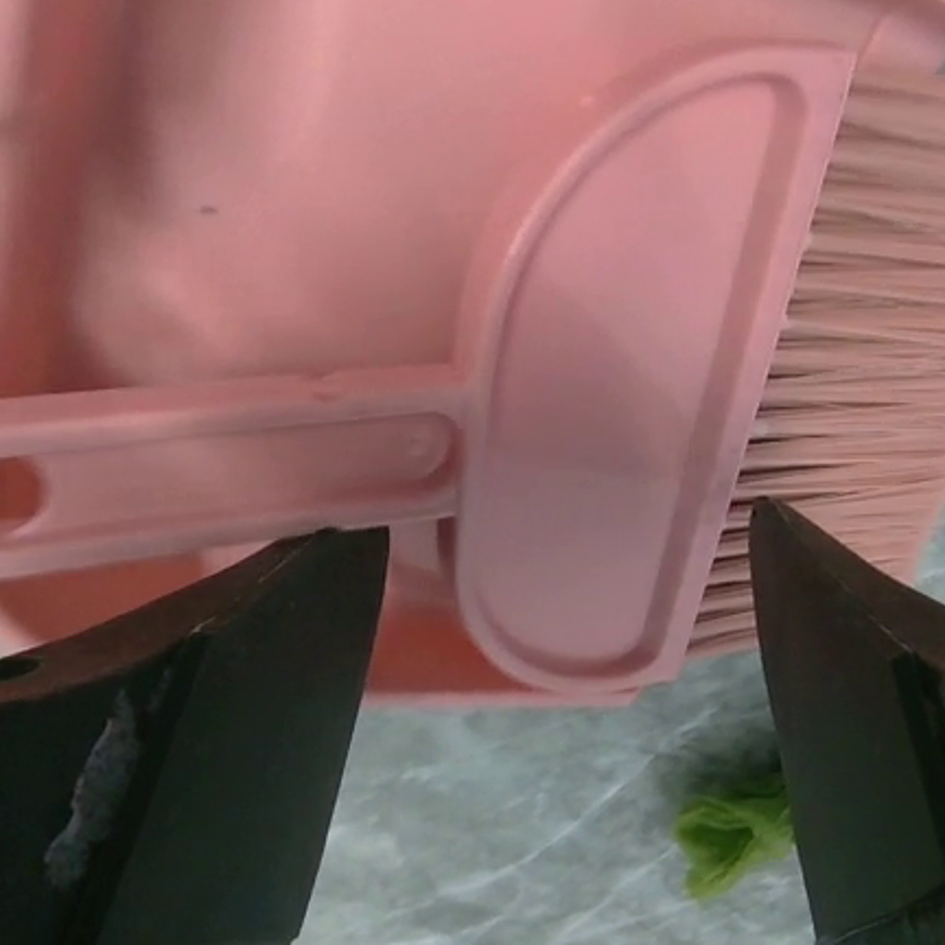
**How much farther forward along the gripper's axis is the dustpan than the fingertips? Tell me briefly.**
Roughly 0.024 metres ahead of the tips.

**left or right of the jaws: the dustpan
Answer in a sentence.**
It's left for the dustpan.

